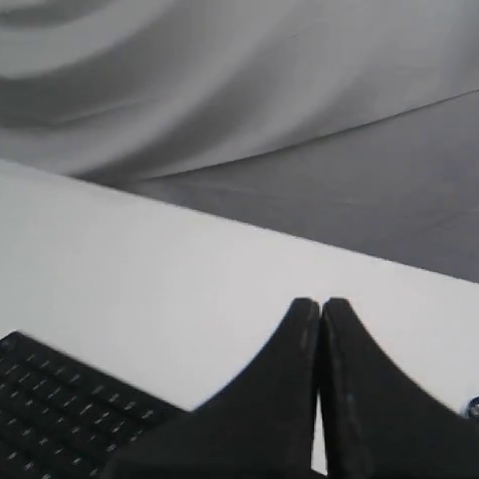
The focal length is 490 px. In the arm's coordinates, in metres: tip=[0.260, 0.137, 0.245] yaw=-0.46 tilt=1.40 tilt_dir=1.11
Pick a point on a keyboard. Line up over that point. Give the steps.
Keyboard: pixel (53, 412)
Spot straight below the gripper: below the image
Offset right in the image ≈ -0.209 m
Offset up in the image ≈ 0.191 m
Image right, in the arm's axes = (cos(yaw), sin(yaw)) = (cos(-0.46), sin(-0.46)) = (0.896, -0.444)
Image up, in the arm's axes = (-sin(yaw), cos(yaw)) = (0.444, 0.896)
Move = offset right · image right + offset up · image up = -0.209 · (0.896, -0.444) + 0.191 · (0.444, 0.896) = (-0.102, 0.264) m
Goal = tip + move = (0.260, 0.137) + (-0.102, 0.264) = (0.158, 0.401) m
Distance to move = √((-0.102)² + 0.264²) = 0.283 m
Lined up before moving (within 0.02 m)? 0.283 ≥ 0.02, so no
